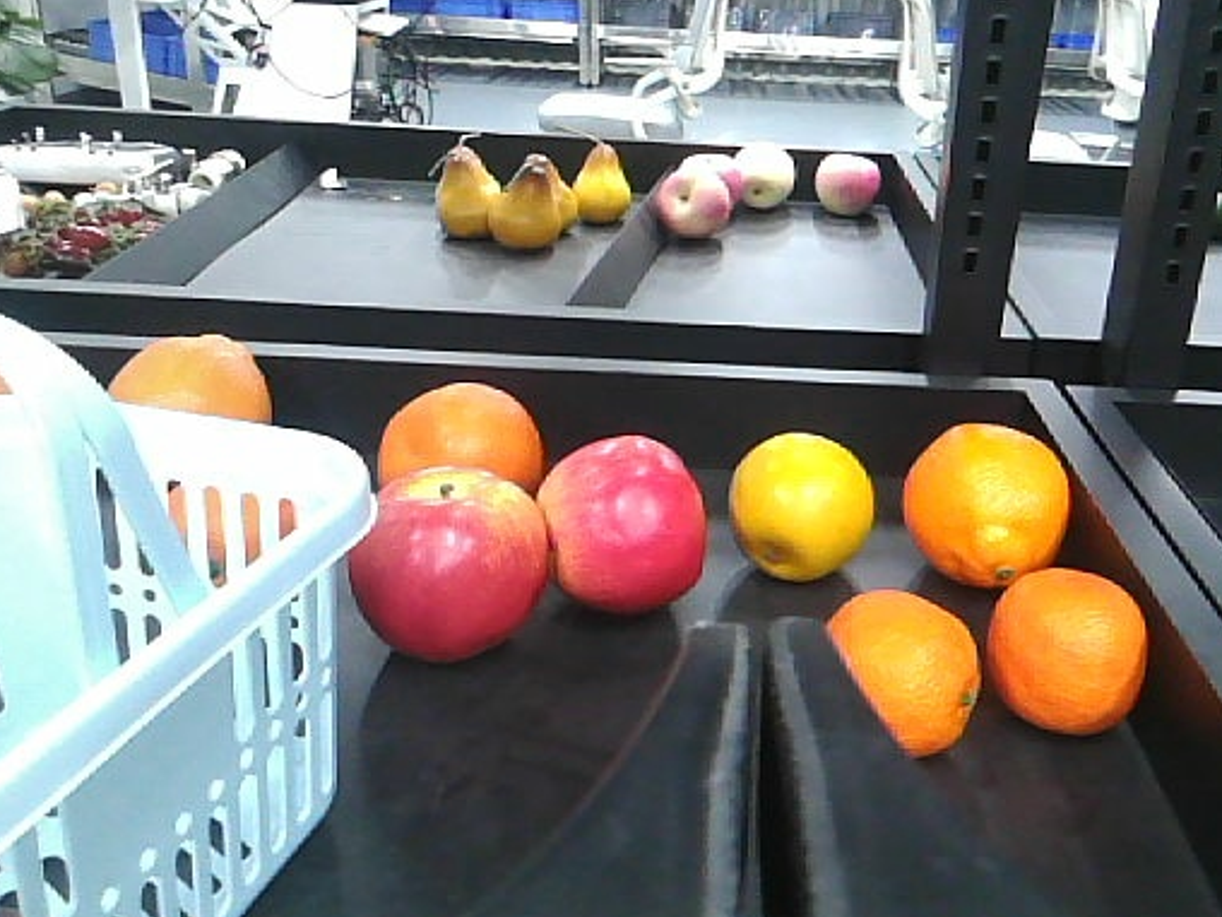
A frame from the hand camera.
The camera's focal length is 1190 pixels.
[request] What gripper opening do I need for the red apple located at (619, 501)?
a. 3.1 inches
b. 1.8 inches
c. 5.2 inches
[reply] a.
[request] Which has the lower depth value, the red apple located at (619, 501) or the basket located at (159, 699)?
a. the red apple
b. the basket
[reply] b.
